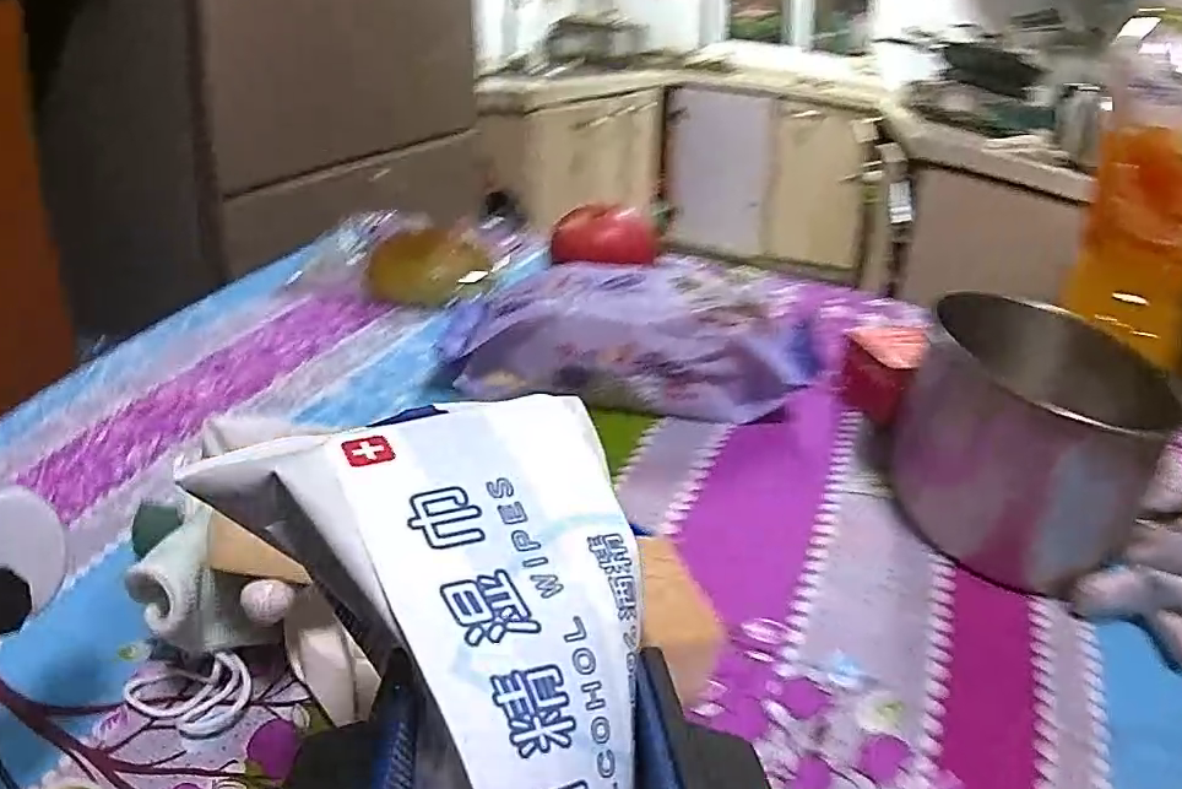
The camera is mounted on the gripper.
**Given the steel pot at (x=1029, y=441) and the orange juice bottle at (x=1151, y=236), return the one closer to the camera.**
The steel pot.

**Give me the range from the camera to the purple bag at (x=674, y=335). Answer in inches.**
Somewhere near 14.3in.

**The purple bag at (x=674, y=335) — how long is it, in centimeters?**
Probably 19.8cm.

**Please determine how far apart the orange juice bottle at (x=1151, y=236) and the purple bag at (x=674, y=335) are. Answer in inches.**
I'd say 11.6in.

